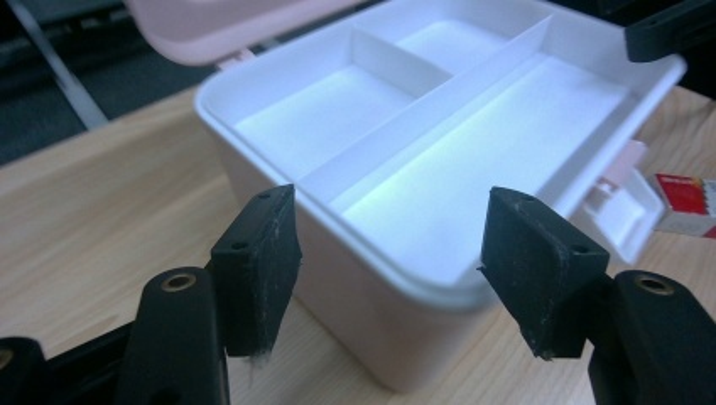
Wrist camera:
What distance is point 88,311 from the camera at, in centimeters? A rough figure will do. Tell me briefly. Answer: Estimated at 23 cm.
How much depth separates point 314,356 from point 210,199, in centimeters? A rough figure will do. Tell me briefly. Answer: About 8 cm.
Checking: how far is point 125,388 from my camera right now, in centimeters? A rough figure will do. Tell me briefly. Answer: 5 cm from the camera.
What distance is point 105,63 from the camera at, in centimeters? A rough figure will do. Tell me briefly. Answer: Approximately 155 cm.
